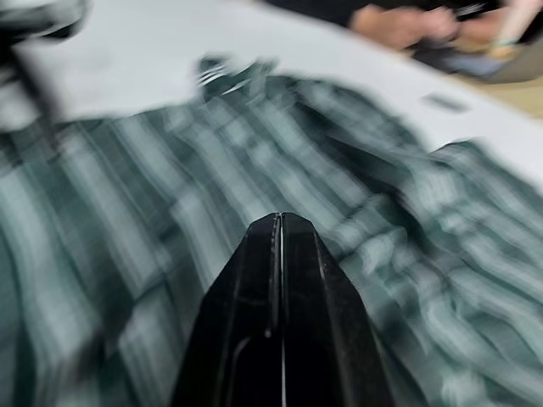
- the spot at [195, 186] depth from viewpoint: 19.1 centimetres
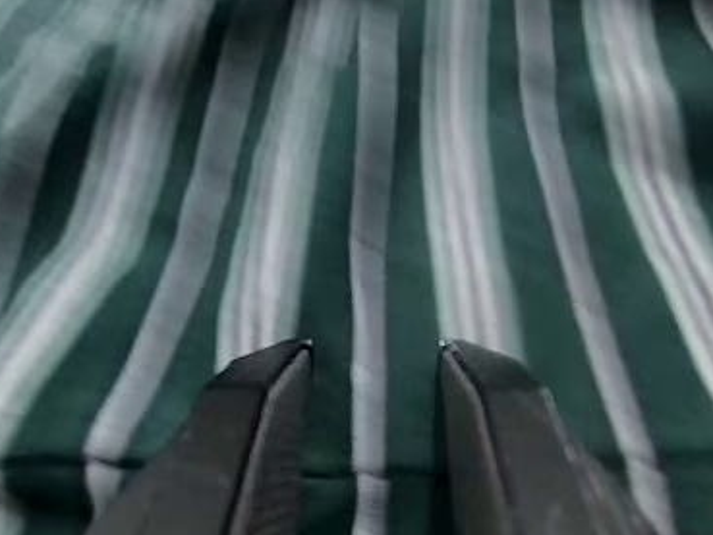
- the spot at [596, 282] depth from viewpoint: 10.7 centimetres
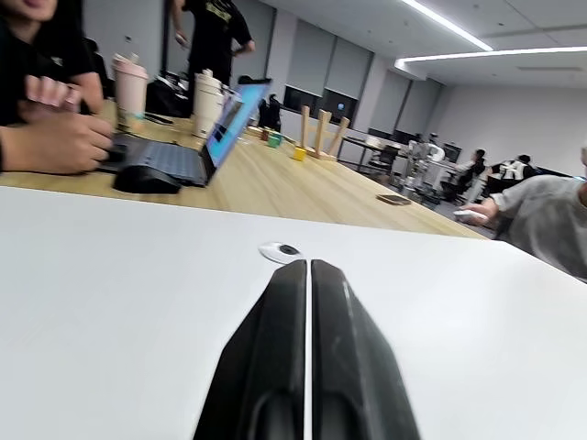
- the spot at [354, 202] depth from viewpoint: 76.0 centimetres
